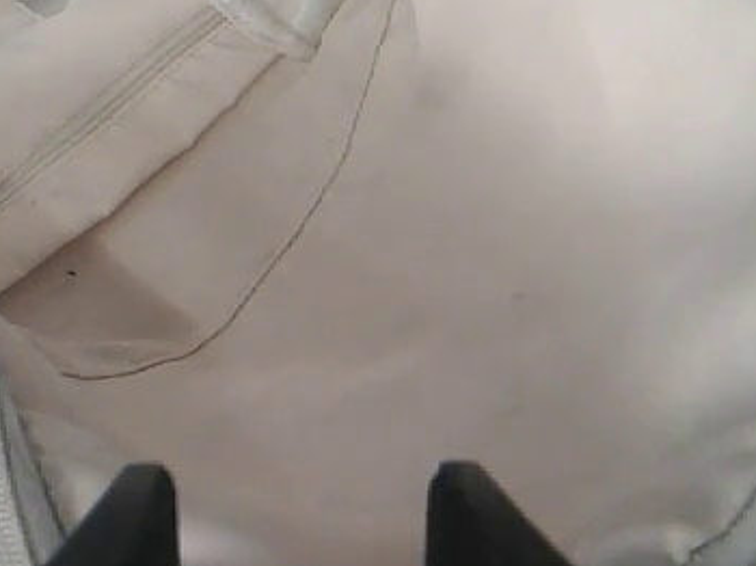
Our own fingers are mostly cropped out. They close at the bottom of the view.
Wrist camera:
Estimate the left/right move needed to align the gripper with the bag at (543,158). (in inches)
Right: 3.2 in.
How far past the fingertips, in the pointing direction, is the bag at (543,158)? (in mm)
About 232 mm.
